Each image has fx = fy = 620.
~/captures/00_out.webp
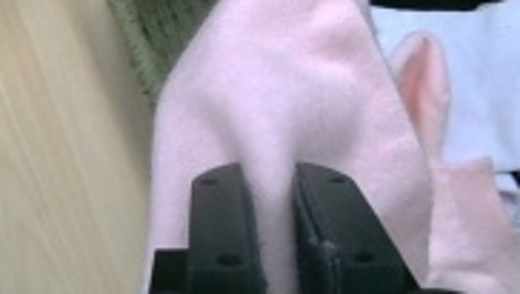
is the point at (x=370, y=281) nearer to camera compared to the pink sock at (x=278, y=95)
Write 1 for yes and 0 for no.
1
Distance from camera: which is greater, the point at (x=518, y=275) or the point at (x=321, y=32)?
point at (x=518, y=275)
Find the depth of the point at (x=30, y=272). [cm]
30.0
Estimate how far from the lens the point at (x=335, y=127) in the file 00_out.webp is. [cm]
13.6
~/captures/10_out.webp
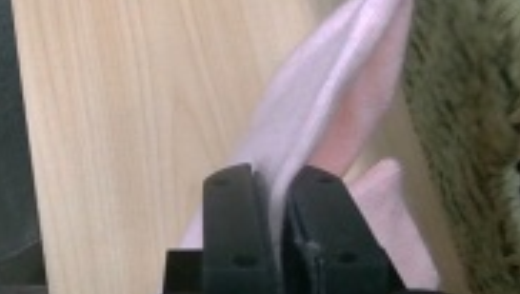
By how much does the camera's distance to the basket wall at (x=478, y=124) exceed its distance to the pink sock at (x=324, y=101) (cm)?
3.5
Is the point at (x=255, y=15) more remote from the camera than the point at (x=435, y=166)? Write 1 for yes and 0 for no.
1
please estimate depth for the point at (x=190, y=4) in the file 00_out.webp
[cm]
33.6
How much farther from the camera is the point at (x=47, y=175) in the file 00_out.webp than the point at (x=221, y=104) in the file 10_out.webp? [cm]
5.5
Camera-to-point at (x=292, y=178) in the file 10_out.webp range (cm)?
11.3
